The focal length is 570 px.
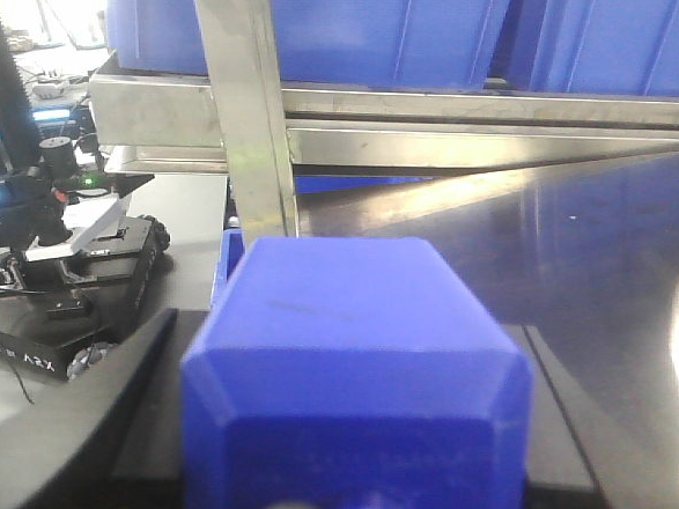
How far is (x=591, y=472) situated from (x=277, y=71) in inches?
19.80

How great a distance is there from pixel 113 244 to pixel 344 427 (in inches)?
66.10

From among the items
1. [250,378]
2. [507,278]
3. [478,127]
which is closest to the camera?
[250,378]

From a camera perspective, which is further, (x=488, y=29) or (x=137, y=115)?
(x=488, y=29)

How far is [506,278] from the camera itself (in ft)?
1.510

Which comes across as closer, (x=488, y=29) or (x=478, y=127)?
(x=478, y=127)

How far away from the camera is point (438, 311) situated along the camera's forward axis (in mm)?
79

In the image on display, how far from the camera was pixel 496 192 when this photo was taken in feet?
1.899

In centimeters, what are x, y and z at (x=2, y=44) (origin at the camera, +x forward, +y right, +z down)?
(122.4, -72.6, -45.4)

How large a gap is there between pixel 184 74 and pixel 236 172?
5.06 inches

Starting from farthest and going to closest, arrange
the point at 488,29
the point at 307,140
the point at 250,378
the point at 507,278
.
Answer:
the point at 488,29
the point at 307,140
the point at 507,278
the point at 250,378

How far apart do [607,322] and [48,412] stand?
408 millimetres

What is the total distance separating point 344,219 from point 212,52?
19.3 centimetres

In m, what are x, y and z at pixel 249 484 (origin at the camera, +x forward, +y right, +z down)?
(0.069, -0.011, 0.027)

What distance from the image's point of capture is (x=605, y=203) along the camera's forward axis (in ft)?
1.811

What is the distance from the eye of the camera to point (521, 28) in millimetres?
685

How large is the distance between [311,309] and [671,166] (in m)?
0.649

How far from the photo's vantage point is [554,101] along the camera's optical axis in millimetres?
640

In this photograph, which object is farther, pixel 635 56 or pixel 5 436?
pixel 635 56

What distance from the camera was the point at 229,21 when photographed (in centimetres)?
49.5

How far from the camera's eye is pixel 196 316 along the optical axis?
4.19 inches

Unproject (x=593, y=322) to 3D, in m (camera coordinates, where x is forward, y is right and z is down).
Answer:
(0.414, 0.181, 0.048)

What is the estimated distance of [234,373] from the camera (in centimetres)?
6.7
